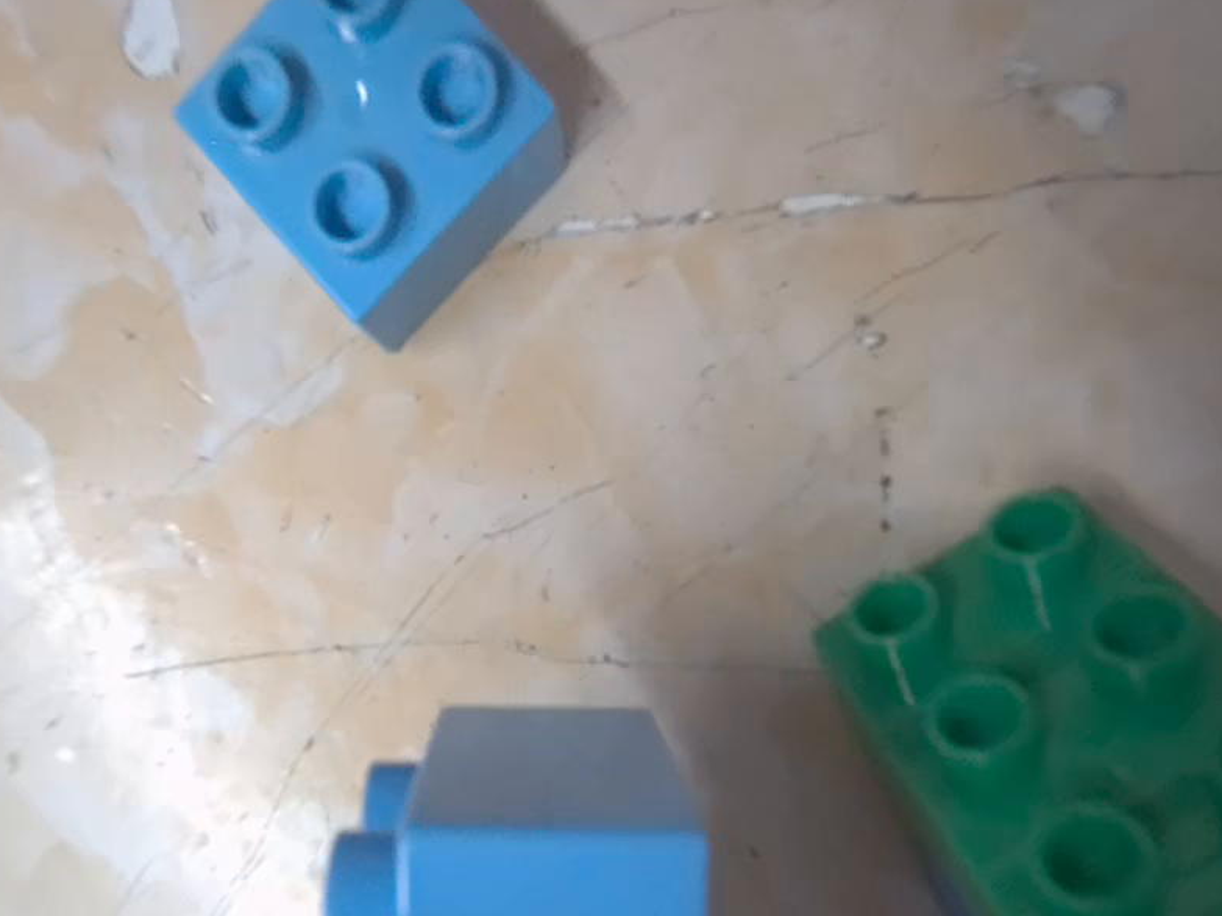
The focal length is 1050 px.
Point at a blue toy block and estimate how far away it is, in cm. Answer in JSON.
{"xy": [370, 120], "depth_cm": 11.7}
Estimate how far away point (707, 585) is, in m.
0.13
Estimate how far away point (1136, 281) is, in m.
0.13
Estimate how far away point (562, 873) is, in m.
0.07
